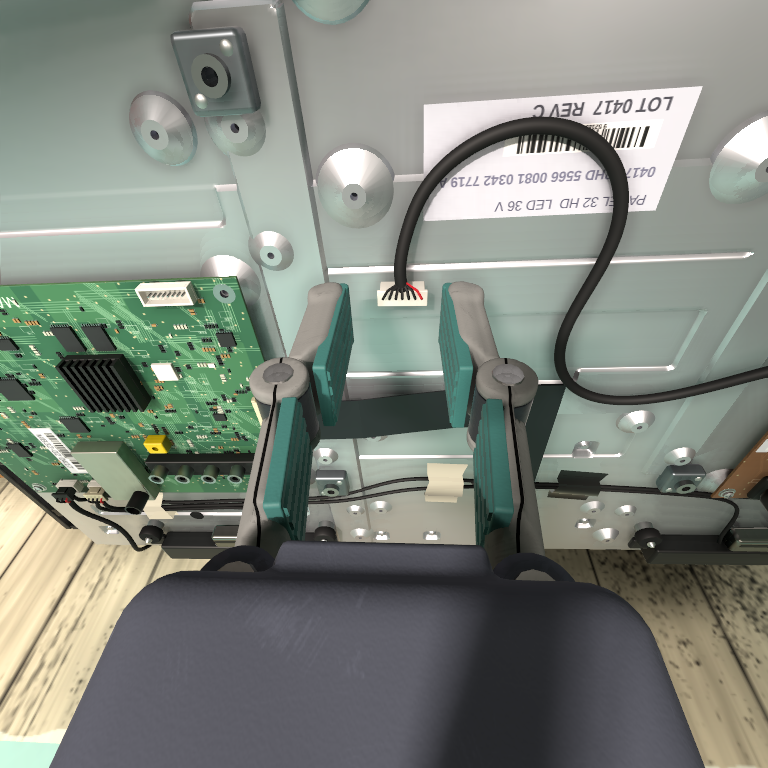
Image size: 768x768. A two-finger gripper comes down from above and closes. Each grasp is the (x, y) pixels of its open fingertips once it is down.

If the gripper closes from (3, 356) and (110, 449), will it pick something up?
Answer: No

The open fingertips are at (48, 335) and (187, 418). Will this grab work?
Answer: No

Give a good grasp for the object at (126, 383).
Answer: [[59, 381], [159, 379]]

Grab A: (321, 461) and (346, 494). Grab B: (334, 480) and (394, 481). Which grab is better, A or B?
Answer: A

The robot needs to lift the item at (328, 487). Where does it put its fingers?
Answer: [[300, 478], [366, 479]]

